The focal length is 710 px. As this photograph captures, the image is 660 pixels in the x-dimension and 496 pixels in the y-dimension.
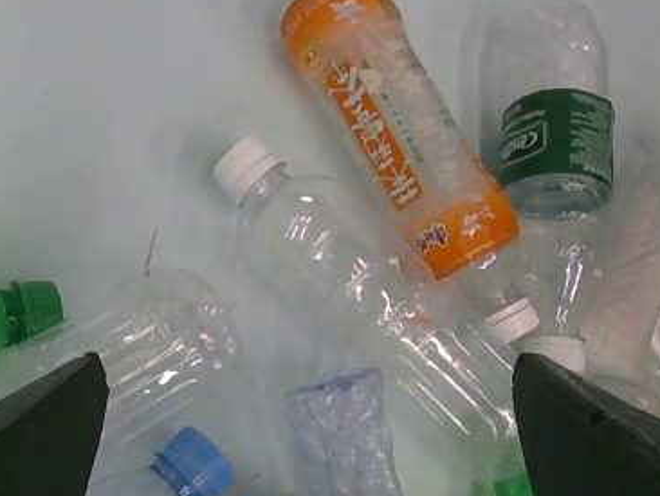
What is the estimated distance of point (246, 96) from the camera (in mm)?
406

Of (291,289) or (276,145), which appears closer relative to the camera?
(291,289)

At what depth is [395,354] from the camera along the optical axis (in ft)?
1.119

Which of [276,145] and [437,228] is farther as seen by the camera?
[276,145]

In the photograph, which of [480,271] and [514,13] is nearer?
[480,271]

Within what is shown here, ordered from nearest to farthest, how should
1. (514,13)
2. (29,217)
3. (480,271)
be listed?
(29,217) < (480,271) < (514,13)

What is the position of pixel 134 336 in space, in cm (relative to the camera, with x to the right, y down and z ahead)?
(-8.5, 3.8, 30.2)

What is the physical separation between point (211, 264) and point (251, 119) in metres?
0.090

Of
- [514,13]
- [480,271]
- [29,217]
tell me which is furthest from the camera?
[514,13]

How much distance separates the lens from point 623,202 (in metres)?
0.428

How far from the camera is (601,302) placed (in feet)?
1.271

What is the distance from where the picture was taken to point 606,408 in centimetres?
10.7

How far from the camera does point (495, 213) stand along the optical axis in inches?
14.24

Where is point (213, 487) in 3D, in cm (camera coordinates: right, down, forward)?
(-5.0, 10.4, 29.9)

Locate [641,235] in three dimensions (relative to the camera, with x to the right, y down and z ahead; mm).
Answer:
(174, -7, 399)

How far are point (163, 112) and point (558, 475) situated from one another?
316 mm

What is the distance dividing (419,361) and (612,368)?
11.6 cm

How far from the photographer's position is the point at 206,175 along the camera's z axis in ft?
1.252

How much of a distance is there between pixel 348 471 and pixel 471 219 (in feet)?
0.453

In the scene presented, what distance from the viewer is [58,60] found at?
0.373 meters

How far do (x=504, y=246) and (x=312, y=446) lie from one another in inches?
5.64

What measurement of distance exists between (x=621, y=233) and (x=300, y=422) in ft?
0.718

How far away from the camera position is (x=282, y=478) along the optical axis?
0.344 metres
